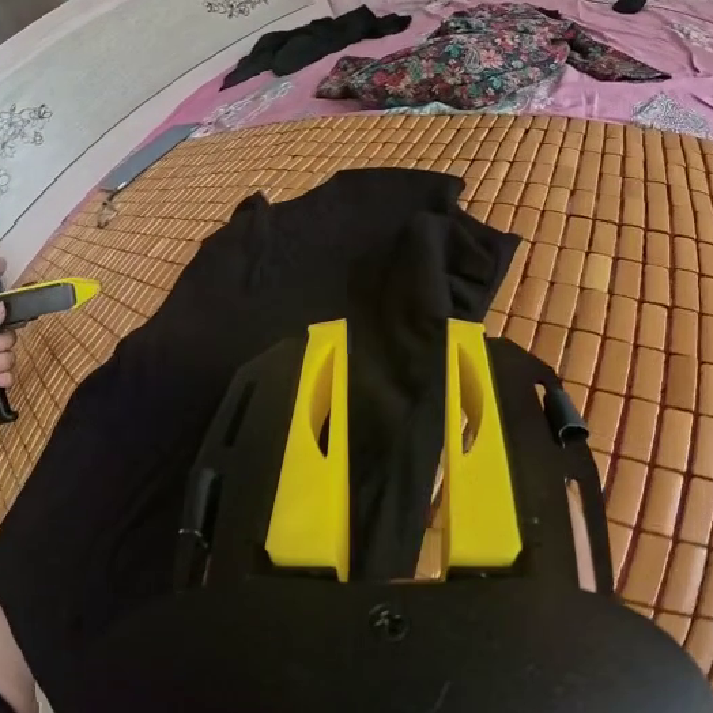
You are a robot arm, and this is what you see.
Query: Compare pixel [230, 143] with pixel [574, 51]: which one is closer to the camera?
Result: Pixel [574, 51]
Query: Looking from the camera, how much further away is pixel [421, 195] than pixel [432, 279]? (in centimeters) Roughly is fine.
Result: Approx. 6 cm
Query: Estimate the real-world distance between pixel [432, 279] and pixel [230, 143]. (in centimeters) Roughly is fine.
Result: Approx. 56 cm
